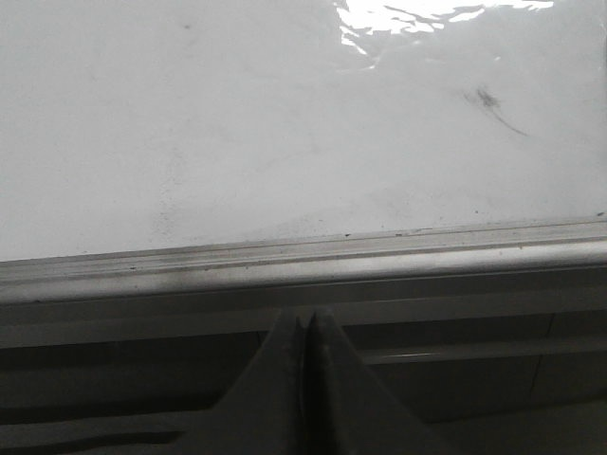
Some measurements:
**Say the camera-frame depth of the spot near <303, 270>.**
about 20 cm

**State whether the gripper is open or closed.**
Looks closed

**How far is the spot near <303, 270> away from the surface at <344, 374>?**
about 12 cm

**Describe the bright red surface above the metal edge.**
The surface above the metal edge is white or pale grey, not red.

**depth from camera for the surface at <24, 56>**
about 23 cm

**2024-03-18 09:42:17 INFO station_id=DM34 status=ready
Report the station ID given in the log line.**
The station ID is DM34.

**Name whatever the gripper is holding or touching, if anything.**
Nothing visible

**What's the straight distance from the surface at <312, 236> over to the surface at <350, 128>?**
about 5 cm

